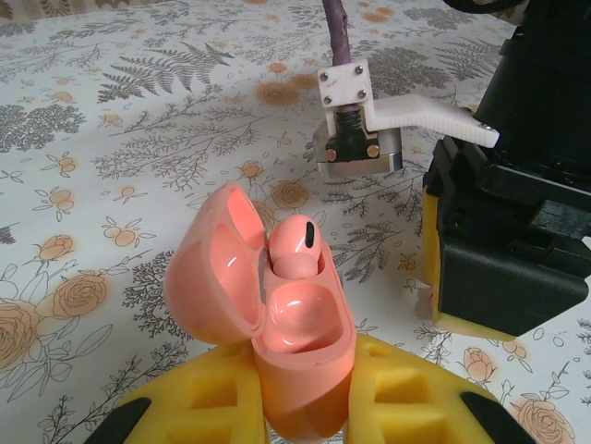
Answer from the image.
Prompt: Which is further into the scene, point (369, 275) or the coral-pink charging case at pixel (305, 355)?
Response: point (369, 275)

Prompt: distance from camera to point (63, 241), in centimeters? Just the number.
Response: 22.0

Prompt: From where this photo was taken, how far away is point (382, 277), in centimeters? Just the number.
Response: 22.9

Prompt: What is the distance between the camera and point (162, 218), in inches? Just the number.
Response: 9.5

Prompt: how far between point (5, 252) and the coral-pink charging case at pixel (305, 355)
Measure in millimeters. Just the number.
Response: 227

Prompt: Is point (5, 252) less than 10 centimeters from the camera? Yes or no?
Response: no

